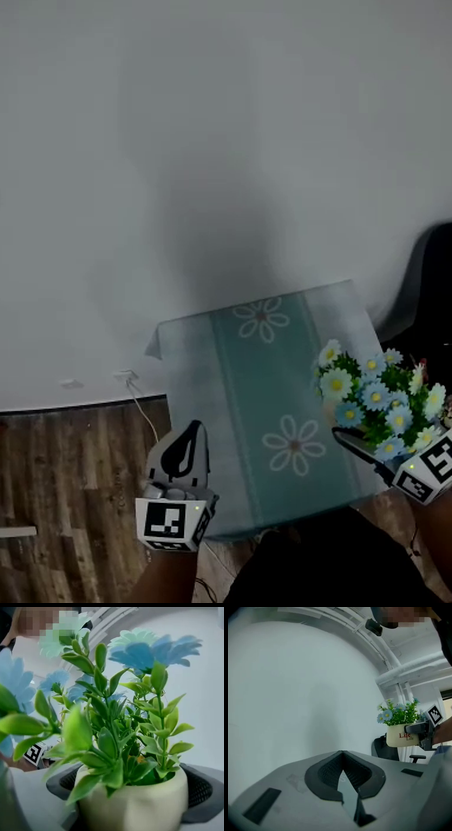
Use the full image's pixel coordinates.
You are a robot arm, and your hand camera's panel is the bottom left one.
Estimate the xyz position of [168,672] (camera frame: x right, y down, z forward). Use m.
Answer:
(0.346, -0.314, 0.385)

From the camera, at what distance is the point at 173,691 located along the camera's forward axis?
0.358 meters

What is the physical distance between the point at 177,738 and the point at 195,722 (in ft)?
0.414

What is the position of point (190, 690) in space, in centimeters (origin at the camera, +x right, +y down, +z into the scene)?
(40.4, -16.7, 28.0)

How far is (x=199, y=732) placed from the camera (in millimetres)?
226

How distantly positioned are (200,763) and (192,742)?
4.66 inches

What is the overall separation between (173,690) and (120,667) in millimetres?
603

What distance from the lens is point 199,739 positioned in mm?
221

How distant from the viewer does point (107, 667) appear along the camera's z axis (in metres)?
0.953

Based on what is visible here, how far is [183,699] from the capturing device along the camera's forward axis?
311mm

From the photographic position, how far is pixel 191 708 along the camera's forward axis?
274mm

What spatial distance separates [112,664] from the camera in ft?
2.935

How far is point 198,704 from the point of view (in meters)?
0.245

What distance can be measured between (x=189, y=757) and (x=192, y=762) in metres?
0.032
